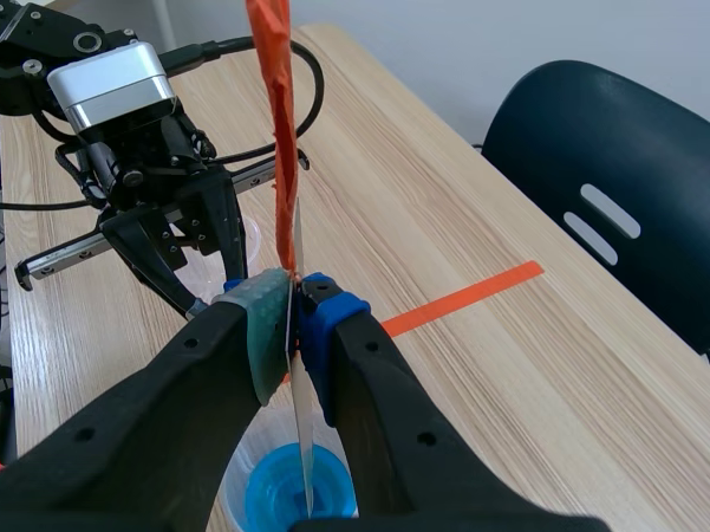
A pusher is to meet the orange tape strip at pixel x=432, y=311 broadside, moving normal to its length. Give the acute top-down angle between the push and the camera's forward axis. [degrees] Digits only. 26
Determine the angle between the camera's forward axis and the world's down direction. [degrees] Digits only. 40
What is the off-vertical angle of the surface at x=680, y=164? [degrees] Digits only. 52
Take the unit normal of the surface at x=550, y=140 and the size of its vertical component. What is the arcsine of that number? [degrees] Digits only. 25
